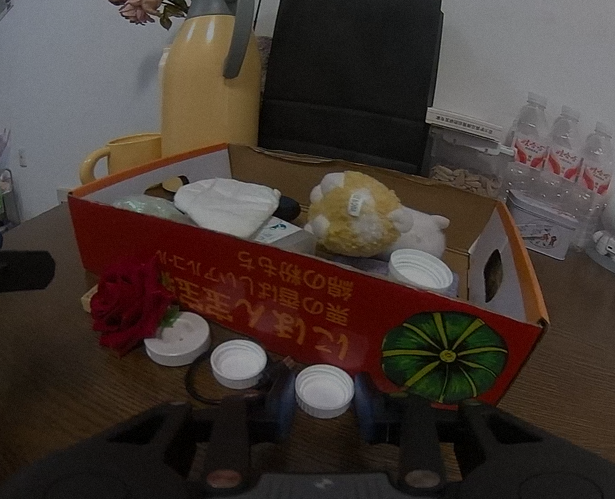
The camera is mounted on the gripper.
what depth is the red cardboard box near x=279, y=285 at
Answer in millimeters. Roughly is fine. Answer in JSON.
{"value_mm": 162}

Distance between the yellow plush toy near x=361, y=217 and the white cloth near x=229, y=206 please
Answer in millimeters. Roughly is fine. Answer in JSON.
{"value_mm": 95}

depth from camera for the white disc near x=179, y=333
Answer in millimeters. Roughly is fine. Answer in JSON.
{"value_mm": 183}

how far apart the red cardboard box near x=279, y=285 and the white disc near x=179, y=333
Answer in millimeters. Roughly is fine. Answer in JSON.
{"value_mm": 72}

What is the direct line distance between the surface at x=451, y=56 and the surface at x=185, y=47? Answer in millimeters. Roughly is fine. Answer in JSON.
{"value_mm": 407}

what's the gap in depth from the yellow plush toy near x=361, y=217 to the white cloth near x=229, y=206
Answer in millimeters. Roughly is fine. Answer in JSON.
{"value_mm": 35}

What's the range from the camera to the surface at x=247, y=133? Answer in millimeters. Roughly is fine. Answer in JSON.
{"value_mm": 439}

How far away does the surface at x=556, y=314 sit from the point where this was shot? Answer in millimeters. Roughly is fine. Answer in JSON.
{"value_mm": 256}

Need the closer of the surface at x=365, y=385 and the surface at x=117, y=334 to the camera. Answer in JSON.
{"value": "surface at x=365, y=385"}

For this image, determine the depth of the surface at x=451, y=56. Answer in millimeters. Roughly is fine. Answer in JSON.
{"value_mm": 463}

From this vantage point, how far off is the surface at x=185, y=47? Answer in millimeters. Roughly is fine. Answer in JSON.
{"value_mm": 363}

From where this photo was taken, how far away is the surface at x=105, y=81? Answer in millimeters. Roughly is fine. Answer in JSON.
{"value_mm": 763}

